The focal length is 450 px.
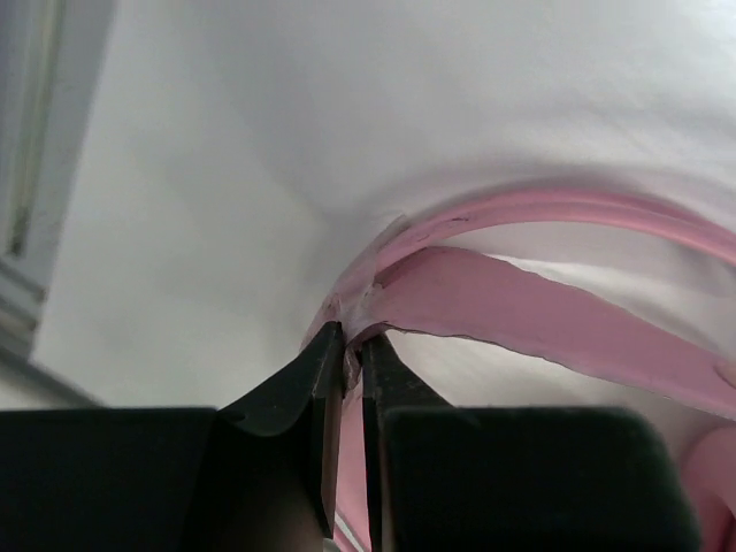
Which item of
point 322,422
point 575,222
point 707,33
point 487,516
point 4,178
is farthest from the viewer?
point 4,178

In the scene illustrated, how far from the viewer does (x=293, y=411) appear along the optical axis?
76 millimetres

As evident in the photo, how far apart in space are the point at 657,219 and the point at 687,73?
39 millimetres

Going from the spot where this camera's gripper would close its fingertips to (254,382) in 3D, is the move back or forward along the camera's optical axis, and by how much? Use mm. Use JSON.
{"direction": "forward", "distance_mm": 62}

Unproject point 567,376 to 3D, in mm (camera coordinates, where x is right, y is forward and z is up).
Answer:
(76, 173, -36)

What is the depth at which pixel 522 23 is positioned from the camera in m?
0.110

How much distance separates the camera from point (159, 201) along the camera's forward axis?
0.549 ft

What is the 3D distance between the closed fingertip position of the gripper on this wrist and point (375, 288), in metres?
0.019

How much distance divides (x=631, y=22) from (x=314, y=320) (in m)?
0.136

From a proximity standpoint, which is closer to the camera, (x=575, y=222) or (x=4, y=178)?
(x=575, y=222)

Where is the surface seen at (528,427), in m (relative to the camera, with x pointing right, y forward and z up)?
(0.012, 0.034, -0.011)

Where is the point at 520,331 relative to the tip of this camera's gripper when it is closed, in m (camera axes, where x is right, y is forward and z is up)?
(0.058, 0.006, -0.001)

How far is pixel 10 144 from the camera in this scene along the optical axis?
178 mm

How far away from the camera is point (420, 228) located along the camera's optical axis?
0.147 meters

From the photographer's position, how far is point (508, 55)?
115mm

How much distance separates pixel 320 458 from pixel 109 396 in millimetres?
225

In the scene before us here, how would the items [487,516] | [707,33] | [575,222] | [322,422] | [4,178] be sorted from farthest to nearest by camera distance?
[4,178]
[575,222]
[707,33]
[322,422]
[487,516]

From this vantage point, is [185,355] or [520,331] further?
[185,355]

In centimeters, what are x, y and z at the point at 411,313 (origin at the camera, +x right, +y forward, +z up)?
(1.3, 15.1, -1.0)

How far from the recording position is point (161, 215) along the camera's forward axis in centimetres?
17.0

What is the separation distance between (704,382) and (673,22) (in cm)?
11.4

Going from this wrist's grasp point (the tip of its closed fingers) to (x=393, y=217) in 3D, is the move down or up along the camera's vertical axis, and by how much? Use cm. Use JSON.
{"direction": "up", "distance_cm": 3.7}

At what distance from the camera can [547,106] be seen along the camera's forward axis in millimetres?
119

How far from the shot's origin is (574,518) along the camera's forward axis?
0.030 metres

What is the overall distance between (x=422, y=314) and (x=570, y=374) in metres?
0.067

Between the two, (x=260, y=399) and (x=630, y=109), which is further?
(x=630, y=109)

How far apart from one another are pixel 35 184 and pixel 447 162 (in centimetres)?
17.1
